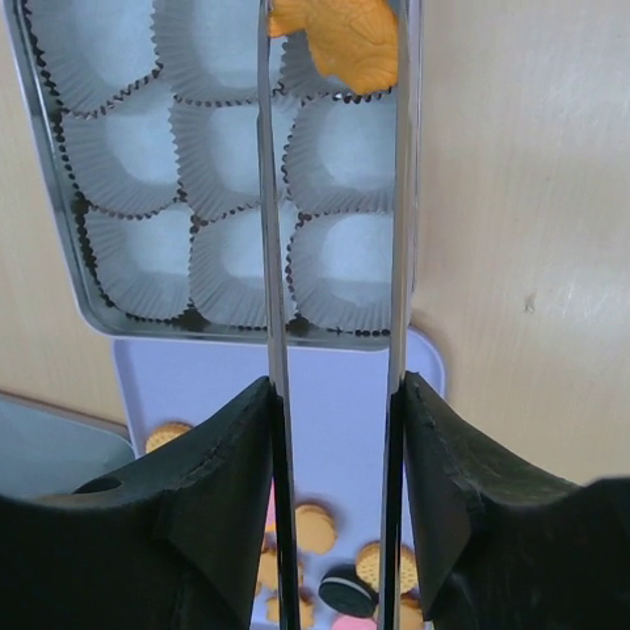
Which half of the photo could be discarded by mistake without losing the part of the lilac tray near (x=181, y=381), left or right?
right

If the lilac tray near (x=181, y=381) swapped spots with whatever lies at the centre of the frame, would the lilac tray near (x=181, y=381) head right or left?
right

